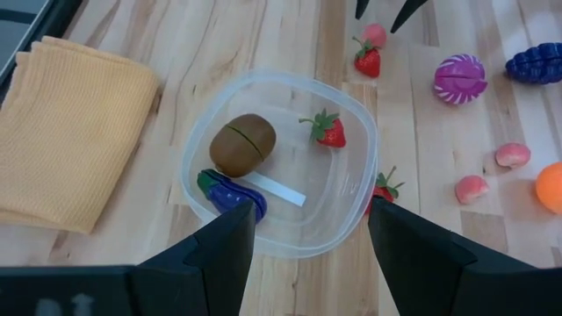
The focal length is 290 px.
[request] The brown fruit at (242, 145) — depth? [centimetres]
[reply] 26 cm.
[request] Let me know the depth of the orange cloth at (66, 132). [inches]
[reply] 11 in.
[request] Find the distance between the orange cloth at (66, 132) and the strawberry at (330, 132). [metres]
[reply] 0.26 m.
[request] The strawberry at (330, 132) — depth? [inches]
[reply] 11 in.
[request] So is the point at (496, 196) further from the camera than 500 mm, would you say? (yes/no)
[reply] No.
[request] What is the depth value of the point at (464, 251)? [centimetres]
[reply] 6 cm.
